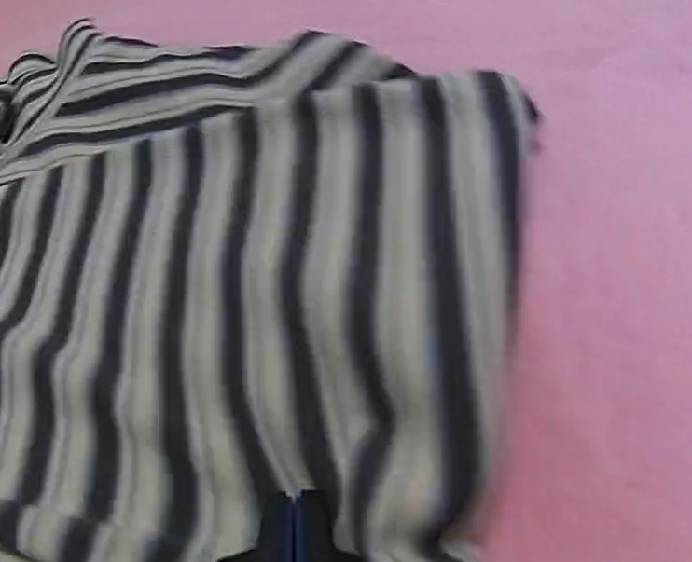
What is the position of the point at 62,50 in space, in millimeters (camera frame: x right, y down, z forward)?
(-138, -122, 246)

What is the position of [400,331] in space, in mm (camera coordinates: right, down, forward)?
(12, 11, 123)

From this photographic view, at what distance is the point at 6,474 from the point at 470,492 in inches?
4.27

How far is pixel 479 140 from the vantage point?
0.505 ft

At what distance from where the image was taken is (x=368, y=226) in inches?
5.64

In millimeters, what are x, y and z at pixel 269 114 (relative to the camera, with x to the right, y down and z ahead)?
(-24, -54, 178)

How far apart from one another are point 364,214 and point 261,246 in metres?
0.028

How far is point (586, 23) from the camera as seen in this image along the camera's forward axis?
0.743 feet

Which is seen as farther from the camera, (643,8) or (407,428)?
(643,8)

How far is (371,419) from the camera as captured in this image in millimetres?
111

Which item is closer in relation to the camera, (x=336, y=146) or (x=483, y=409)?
(x=483, y=409)

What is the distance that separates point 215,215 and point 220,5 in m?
0.190

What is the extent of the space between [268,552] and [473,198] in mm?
98

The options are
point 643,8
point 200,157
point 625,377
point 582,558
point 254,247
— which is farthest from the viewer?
point 643,8

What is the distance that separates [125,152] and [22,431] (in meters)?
0.107

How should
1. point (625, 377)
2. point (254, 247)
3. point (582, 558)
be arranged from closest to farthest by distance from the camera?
point (582, 558) < point (625, 377) < point (254, 247)

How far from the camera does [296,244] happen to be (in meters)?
0.144

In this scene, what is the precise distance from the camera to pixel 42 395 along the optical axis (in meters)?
0.129

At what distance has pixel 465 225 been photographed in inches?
5.45

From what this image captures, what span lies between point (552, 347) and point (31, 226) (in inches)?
6.56

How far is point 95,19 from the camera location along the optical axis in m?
0.322

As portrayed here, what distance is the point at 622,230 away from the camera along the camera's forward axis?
0.143 metres

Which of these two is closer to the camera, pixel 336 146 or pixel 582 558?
pixel 582 558
